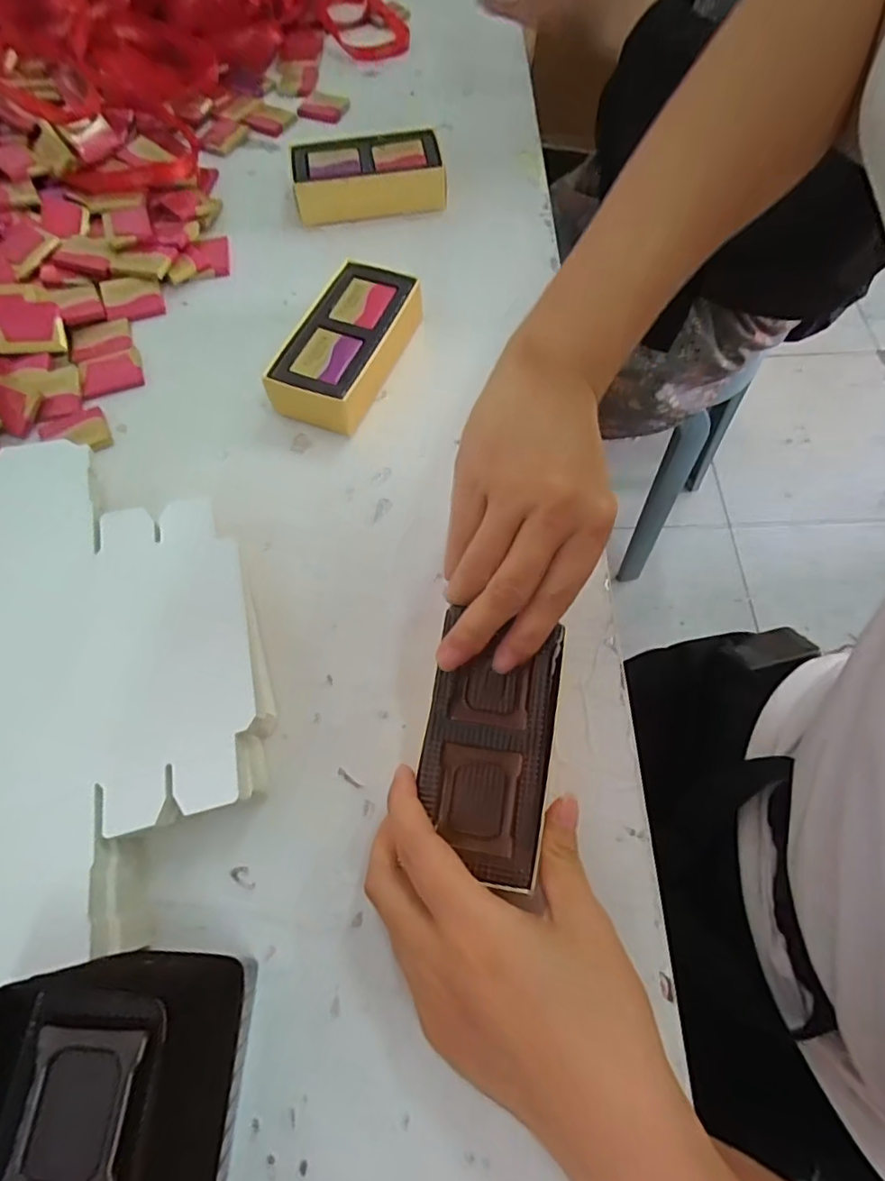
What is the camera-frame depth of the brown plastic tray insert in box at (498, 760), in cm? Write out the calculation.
Opposite edges: (555, 626), (521, 895)
Actual span parallel to the image plane ≈ 11.4 cm
Span in the image = sqrt((555 - 521)^2 + (895 - 626)^2) = 271 px
Focal length ≈ 580 px
Depth = focal length * actual span / span in the image = 580 * 11.4 / 271 = 24.4 cm
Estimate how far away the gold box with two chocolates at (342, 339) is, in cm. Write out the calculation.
Opposite edges: (392, 271), (298, 421)
Actual span parallel to the image plane ≈ 11.5 cm
Span in the image = sqrt((392 - 298)^2 + (421 - 271)^2) = 177 px
Depth = focal length * actual span / span in the image = 580 * 11.5 / 177 = 37.7 cm
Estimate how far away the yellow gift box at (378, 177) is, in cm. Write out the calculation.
Opposite edges: (293, 187), (445, 169)
Actual span parallel to the image plane ≈ 11.9 cm
Span in the image = sqrt((445 - 293)^2 + (187 - 169)^2) = 153 px
Depth = focal length * actual span / span in the image = 580 * 11.9 / 153 = 45.1 cm
